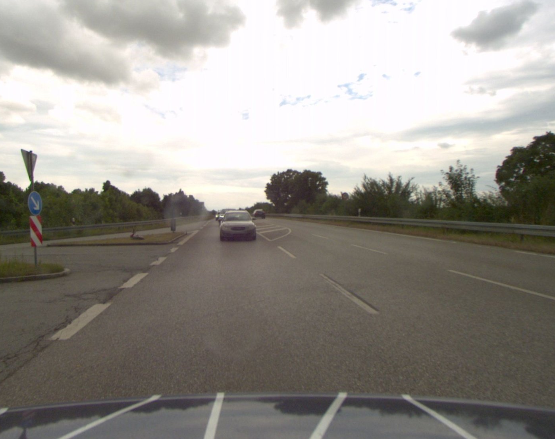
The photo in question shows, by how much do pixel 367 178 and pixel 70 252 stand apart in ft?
73.3

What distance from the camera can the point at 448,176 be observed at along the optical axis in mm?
19936

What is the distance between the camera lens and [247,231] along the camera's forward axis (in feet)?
56.7

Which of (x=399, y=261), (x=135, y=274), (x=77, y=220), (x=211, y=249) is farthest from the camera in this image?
(x=77, y=220)

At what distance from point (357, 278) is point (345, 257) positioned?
3494 mm

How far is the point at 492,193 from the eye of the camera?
17.9 metres

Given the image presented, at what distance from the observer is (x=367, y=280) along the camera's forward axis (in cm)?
837

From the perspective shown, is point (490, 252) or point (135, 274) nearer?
point (135, 274)

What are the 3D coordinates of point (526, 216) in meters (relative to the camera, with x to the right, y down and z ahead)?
(9.54, -0.13, 16.05)

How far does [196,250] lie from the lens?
14297mm

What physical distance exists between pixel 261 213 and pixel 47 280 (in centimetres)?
5016

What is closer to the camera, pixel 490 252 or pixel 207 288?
pixel 207 288

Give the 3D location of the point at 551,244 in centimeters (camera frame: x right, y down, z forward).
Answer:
(910, 84, 1405)

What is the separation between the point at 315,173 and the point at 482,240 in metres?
53.5

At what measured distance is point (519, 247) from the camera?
12741 mm

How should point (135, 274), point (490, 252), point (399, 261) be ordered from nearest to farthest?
point (135, 274), point (399, 261), point (490, 252)

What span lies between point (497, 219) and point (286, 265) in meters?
10.7

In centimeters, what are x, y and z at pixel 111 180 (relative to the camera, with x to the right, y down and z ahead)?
(-2910, -666, 5865)

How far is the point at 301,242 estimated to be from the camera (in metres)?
17.0

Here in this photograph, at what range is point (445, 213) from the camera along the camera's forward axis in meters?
21.7

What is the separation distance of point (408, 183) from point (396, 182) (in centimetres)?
177

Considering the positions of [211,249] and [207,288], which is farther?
[211,249]

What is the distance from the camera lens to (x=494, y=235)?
54.9ft
